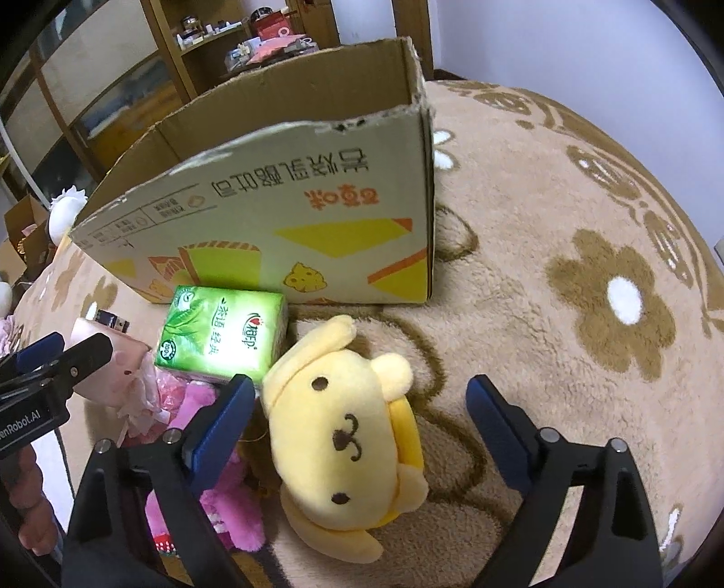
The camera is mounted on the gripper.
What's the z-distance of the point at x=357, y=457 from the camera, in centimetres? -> 9.1 cm
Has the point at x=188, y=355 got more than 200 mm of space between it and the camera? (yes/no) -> no
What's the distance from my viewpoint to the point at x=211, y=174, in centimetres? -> 7.8 cm
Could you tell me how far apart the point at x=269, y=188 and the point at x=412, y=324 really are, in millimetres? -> 101 mm
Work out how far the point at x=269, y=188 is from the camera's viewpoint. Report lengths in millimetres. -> 85 mm
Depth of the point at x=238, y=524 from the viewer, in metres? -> 0.094 m
